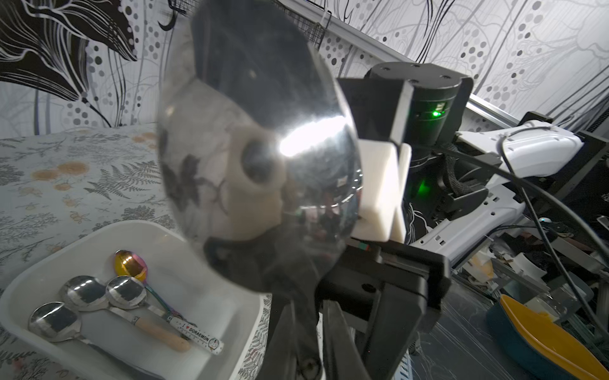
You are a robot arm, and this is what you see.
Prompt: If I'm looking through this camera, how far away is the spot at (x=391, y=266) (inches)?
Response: 4.6 in.

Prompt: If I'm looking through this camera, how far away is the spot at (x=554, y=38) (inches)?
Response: 18.7 in.

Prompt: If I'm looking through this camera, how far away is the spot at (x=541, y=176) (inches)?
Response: 12.0 in.

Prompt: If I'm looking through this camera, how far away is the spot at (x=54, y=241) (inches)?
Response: 12.2 in.

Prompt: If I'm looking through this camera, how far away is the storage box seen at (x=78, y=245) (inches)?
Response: 10.4 in.

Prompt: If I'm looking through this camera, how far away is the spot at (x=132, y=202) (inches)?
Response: 16.4 in.

